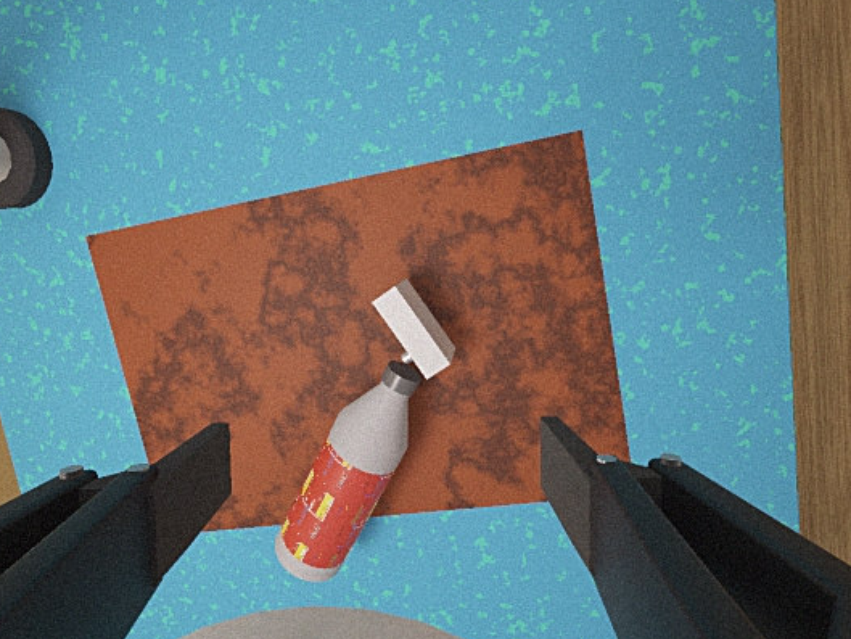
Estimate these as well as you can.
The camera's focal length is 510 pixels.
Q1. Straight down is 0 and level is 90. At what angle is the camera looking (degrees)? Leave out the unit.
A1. 16

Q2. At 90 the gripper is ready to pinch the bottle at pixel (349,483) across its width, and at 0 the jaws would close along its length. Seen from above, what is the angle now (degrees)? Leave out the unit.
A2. 62

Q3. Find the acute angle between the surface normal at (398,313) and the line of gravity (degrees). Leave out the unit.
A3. 0

